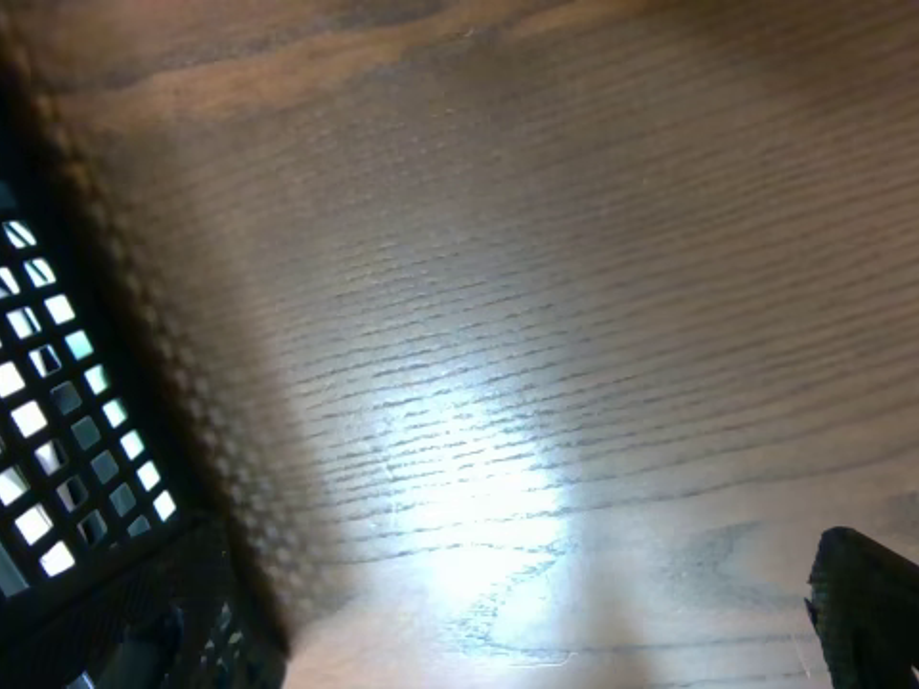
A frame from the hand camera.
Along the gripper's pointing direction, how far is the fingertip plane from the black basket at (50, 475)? It's 6.7 cm.
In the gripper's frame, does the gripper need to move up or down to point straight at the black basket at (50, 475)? You'd move down.
